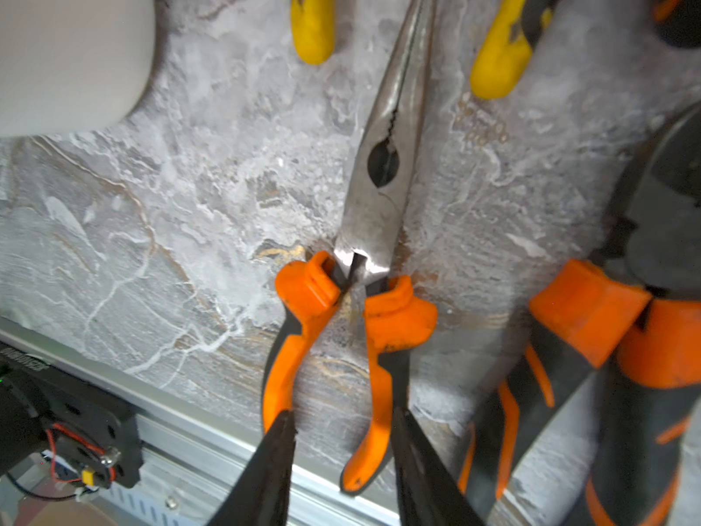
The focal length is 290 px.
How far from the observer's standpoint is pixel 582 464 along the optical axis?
0.347 feet

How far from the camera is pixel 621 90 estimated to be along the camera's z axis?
2.81 inches

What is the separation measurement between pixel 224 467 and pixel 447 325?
0.16 m

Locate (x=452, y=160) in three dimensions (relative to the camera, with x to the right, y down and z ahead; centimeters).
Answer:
(3.0, -2.9, 8.7)

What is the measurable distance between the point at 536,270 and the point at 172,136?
0.452 feet

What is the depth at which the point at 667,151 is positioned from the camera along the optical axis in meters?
0.06

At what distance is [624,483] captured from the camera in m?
0.09

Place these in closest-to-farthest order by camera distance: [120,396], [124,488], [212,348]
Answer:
[212,348]
[120,396]
[124,488]

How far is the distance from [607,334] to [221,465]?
20.1 centimetres

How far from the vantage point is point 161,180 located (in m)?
0.12

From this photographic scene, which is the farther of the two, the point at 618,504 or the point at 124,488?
the point at 124,488

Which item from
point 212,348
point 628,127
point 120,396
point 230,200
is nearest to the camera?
point 628,127

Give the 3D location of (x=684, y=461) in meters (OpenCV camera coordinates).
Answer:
(0.106, 0.059, 0.095)

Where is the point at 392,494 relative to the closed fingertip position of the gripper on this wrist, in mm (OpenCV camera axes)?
(20, 53, 45)

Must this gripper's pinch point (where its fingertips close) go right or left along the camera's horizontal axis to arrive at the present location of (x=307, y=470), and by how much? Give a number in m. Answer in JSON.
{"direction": "left", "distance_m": 0.022}

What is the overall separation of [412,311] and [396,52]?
66 millimetres

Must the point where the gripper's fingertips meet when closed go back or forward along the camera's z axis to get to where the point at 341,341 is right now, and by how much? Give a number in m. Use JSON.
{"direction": "forward", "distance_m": 0.025}

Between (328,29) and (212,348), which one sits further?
(212,348)

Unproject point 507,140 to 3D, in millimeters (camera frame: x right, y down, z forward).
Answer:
(43, -32, 82)

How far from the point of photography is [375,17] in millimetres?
81

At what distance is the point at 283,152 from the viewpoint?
0.10 meters

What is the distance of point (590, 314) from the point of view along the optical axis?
7.3 cm

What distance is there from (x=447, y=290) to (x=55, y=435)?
28.5 centimetres

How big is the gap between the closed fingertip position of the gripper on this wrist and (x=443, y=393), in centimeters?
4.0

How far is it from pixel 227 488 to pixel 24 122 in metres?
0.20

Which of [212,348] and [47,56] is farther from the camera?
[212,348]

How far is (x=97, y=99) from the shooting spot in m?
0.09
